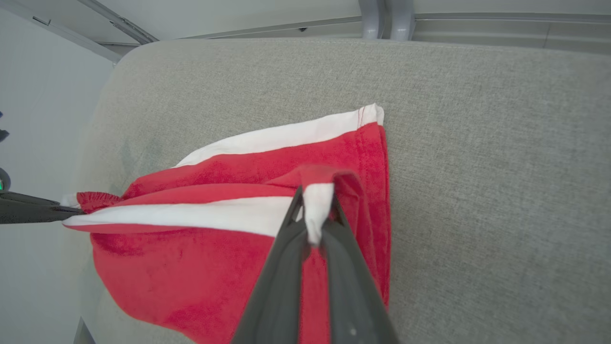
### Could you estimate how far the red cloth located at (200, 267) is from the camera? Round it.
About 20 centimeters

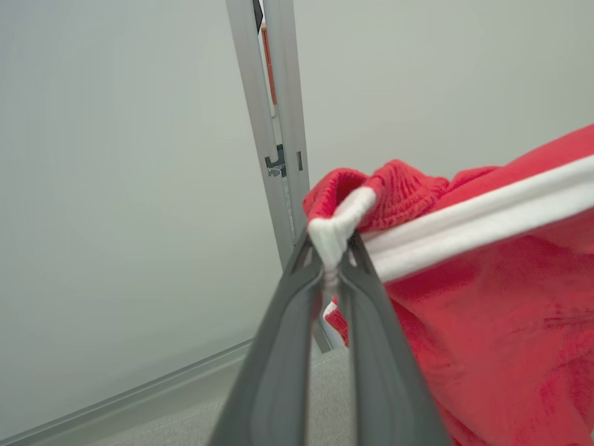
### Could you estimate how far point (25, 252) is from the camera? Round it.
About 44 centimeters

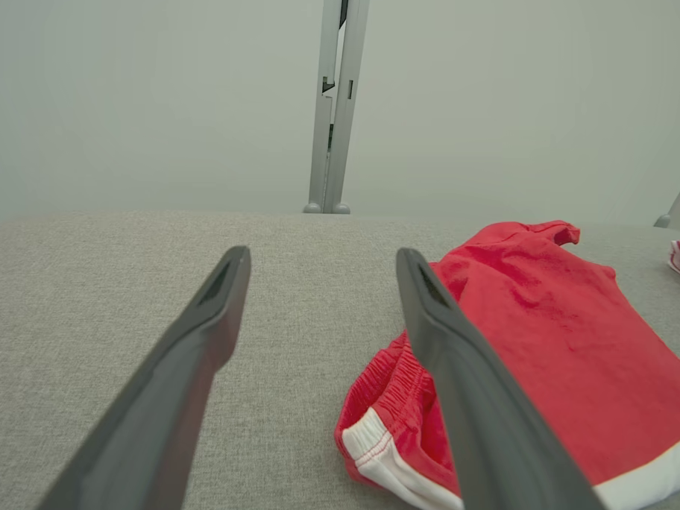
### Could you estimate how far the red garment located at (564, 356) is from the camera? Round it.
About 26 centimeters

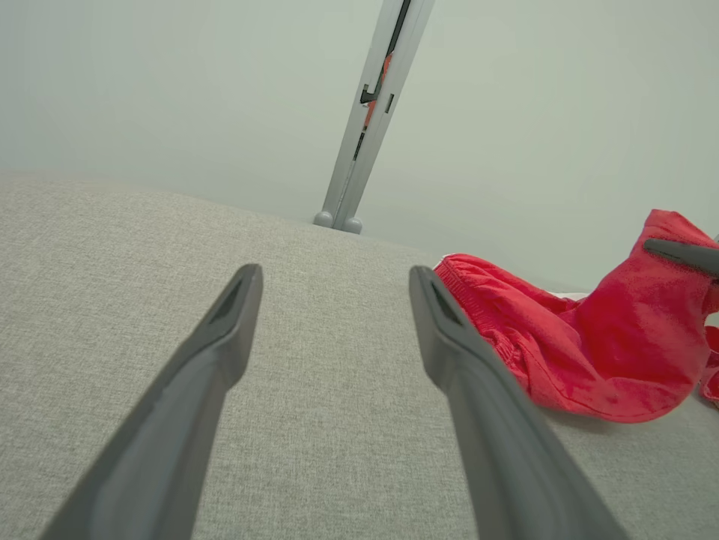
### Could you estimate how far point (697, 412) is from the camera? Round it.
About 38 centimeters

